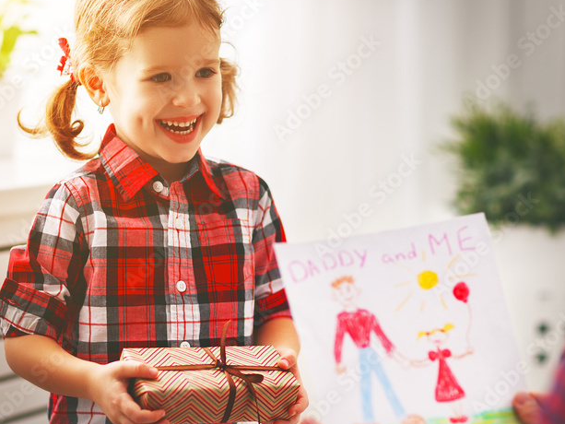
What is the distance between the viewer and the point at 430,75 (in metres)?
1.71

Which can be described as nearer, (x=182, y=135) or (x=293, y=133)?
(x=182, y=135)

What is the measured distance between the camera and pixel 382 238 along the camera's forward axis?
103 cm

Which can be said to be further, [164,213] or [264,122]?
[264,122]

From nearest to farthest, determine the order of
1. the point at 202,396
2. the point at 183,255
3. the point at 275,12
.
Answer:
the point at 202,396 → the point at 183,255 → the point at 275,12

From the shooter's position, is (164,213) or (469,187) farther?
(469,187)

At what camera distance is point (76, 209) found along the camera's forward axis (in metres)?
0.94

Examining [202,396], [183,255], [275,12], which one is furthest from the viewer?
[275,12]

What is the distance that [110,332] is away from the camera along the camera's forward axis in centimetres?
94

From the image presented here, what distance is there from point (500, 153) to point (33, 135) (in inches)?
38.7

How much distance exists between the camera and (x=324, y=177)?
1.54 meters

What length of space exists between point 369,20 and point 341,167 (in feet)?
1.00

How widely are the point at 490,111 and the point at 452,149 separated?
0.77ft

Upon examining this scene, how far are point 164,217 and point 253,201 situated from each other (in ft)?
0.44

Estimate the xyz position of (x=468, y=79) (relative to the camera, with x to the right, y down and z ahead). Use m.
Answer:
(0.43, -0.30, 1.79)

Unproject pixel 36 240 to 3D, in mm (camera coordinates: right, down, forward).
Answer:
(-297, 34, 915)

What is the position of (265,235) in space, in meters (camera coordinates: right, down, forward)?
(-0.02, 0.03, 1.06)

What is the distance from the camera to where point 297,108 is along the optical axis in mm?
1490

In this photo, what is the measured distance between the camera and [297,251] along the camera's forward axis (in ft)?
3.25

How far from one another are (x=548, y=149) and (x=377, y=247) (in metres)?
0.76

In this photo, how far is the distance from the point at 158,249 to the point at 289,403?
25cm

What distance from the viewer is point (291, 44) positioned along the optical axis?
1467 millimetres

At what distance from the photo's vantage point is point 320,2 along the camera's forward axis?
58.8 inches
